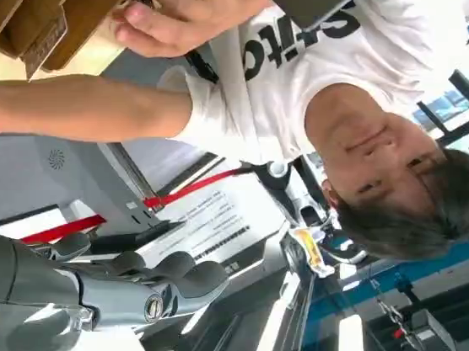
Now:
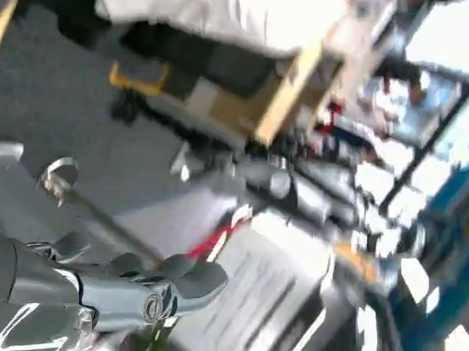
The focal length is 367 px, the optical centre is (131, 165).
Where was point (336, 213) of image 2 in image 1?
[312, 205]
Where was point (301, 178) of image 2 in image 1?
[297, 171]
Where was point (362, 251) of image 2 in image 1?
[316, 241]
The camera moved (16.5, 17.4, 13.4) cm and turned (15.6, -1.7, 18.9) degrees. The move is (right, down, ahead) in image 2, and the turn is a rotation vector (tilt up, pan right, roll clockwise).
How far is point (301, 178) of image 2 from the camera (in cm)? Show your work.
In image 1: (297, 171)
Lens distortion: small
Without the rotation = (297, 171) rotated by (-15.6, 1.7, -18.9) degrees = (323, 213)
Parallax in y = 213 − 178 = 35 px
Pixels from centre = 213 − 165 = 48 px
Depth = (focal length × move down − pixels from centre × move ahead) / parallax = (367 × 17.4 − 48 × 13.4) / 35 = (6385.8 − 643.2) / 35 = 5742.6 / 35 = 164.1 cm
